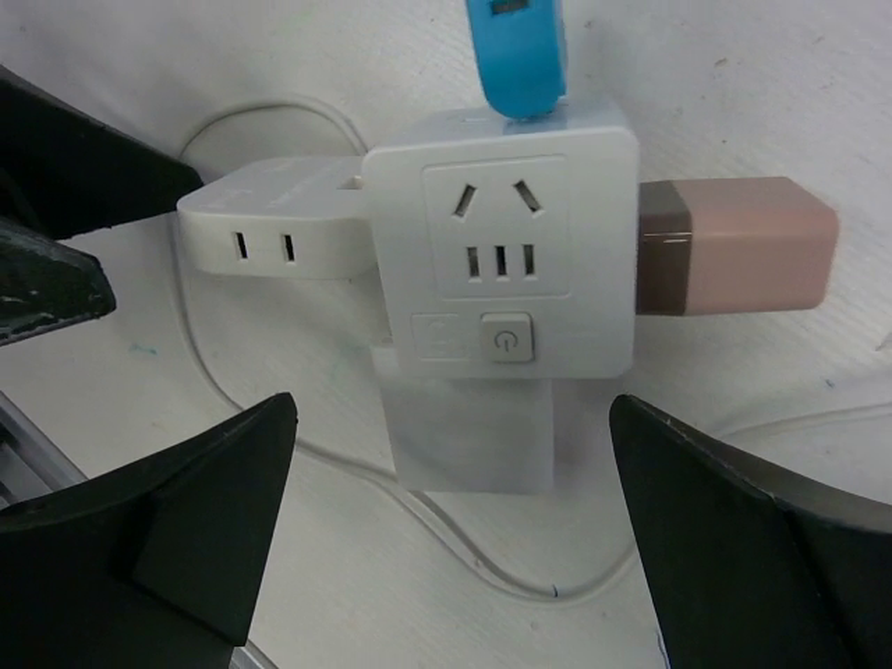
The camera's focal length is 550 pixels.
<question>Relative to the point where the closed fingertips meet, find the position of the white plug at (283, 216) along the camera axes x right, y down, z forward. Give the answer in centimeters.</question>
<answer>(-4.0, -4.8, -1.9)</answer>
